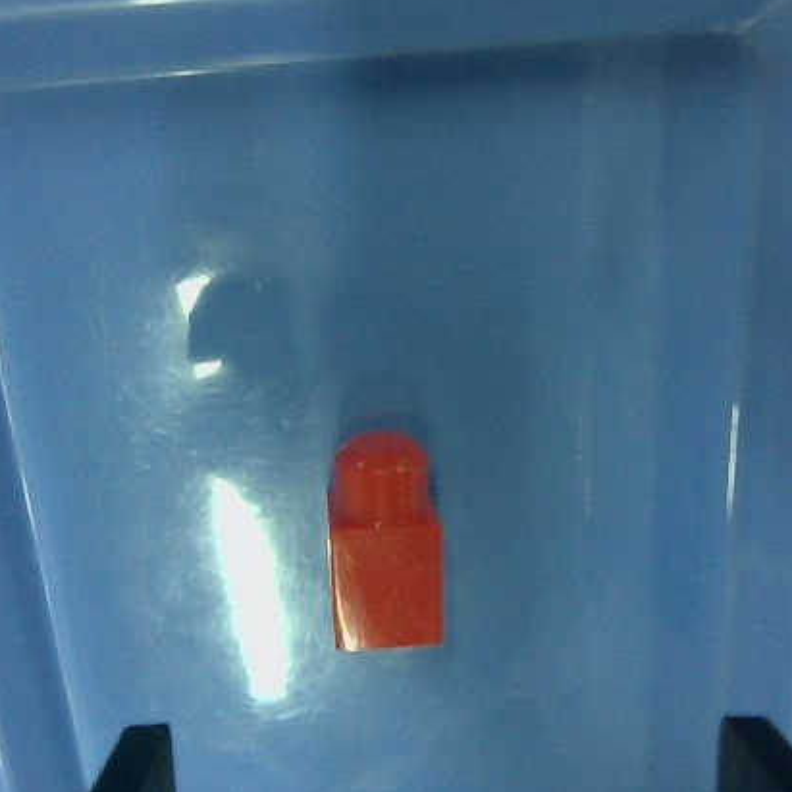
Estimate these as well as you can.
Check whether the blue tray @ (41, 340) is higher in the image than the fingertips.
yes
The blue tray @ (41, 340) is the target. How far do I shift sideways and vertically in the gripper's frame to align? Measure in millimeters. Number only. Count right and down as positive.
[-104, -69]
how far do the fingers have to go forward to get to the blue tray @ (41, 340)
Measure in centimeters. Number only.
9.3
